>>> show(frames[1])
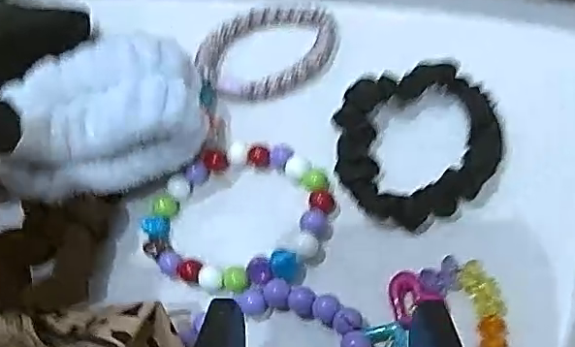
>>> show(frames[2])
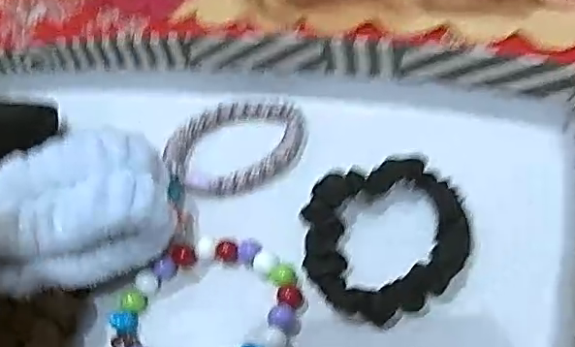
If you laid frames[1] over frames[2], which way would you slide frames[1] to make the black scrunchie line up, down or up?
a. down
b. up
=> a.
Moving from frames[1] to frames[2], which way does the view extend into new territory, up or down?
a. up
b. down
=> a.
